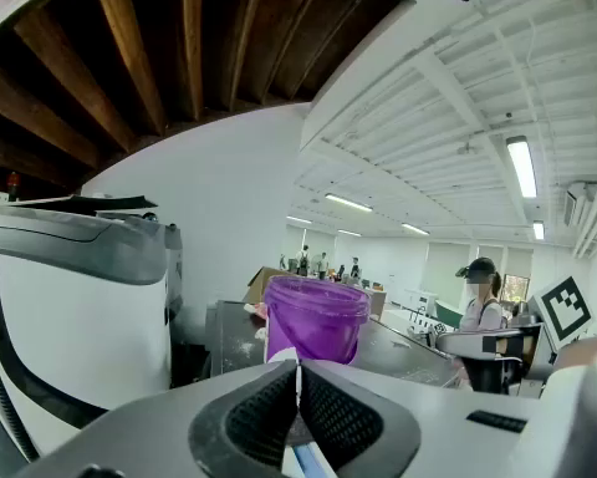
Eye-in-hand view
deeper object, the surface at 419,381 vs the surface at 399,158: The surface at 399,158
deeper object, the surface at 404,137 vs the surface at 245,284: The surface at 404,137
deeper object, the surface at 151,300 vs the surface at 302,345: The surface at 151,300
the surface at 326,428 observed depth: 6.5 centimeters
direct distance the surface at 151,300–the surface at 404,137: 273.7 centimeters
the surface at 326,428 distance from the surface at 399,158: 314.2 centimeters
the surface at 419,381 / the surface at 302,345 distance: 29.7 centimeters
